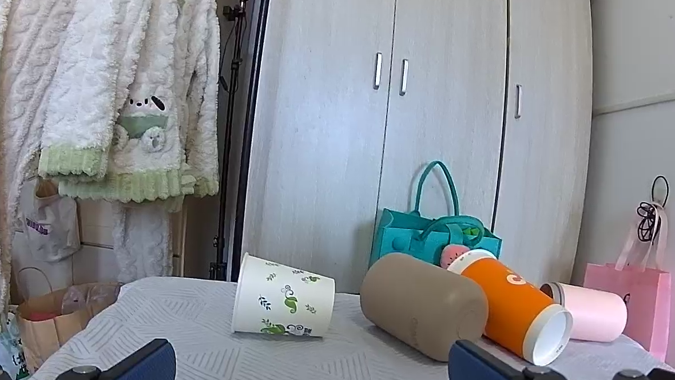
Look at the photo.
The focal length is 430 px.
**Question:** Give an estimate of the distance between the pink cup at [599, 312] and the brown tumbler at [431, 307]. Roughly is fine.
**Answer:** 24 cm

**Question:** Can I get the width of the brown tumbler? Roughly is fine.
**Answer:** 7 cm

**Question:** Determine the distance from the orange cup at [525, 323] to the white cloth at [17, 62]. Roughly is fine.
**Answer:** 96 cm

